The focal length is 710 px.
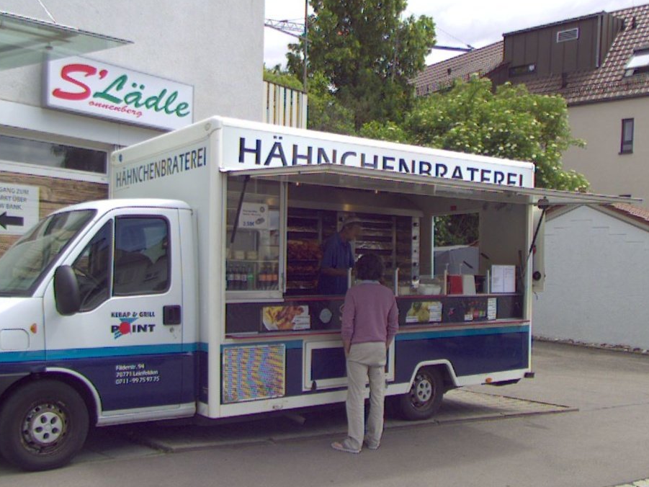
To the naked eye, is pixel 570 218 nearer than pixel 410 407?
No

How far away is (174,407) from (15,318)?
4.96ft

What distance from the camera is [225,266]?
21.3 ft

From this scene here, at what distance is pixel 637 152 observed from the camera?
89.8ft

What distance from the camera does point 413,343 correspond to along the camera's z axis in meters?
7.26

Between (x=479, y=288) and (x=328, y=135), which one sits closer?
(x=328, y=135)

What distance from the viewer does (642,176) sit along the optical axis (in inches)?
1073

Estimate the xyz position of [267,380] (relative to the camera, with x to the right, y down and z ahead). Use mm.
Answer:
(-510, 1165, 6179)

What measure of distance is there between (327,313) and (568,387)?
4921 mm

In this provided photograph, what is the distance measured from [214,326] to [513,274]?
4052 millimetres

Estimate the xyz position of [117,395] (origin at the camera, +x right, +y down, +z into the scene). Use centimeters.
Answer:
(-163, 114, 540)

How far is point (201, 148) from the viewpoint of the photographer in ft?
19.3

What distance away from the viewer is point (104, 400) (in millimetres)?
5379

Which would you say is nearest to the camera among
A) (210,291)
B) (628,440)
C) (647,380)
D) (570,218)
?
(210,291)

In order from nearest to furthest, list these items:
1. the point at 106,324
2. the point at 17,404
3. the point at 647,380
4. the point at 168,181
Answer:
1. the point at 17,404
2. the point at 106,324
3. the point at 168,181
4. the point at 647,380

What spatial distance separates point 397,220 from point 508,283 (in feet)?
5.94

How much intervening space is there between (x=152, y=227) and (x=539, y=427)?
4.39 metres

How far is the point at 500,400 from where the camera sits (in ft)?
28.3

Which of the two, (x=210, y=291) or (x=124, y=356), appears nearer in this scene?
(x=124, y=356)

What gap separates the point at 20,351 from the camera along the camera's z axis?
4.99m

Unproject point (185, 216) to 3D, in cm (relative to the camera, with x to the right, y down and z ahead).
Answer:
(-118, -22, 598)

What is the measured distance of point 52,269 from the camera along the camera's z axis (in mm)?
4984

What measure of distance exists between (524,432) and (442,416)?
2.69 feet
